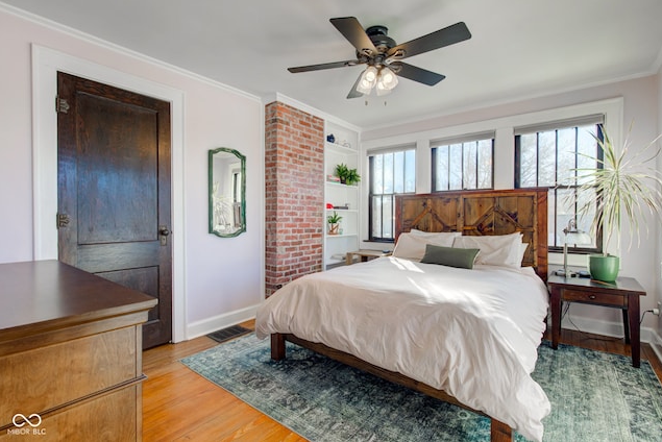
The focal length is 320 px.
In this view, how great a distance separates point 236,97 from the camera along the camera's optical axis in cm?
353

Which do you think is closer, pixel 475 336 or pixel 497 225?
pixel 475 336

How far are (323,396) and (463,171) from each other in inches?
128

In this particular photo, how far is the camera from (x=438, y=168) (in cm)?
434

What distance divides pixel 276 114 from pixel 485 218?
270 cm

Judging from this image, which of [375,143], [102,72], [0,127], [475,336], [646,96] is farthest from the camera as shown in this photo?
[375,143]

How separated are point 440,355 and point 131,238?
8.49 feet

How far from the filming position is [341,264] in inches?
189

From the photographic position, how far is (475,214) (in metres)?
3.76

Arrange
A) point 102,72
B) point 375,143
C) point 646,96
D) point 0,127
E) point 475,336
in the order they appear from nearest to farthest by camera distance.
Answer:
point 475,336 → point 0,127 → point 102,72 → point 646,96 → point 375,143

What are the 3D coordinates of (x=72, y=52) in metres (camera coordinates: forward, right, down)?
(2.40, -1.95, -1.27)

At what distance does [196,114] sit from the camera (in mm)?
3182

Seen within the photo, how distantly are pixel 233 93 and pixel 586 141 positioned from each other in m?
3.82

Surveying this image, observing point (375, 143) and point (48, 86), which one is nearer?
point (48, 86)

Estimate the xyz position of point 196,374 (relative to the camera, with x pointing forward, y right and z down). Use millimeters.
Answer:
(2435, -1029, 1176)

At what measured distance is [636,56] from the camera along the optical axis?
8.91 ft

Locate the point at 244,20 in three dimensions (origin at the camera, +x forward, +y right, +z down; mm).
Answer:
(2233, -609, -1411)

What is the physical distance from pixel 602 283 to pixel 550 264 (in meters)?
0.68

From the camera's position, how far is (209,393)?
86.1 inches

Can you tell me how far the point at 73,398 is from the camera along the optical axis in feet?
2.45

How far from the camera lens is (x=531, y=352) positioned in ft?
5.62

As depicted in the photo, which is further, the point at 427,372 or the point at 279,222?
the point at 279,222

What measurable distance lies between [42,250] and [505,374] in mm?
3018
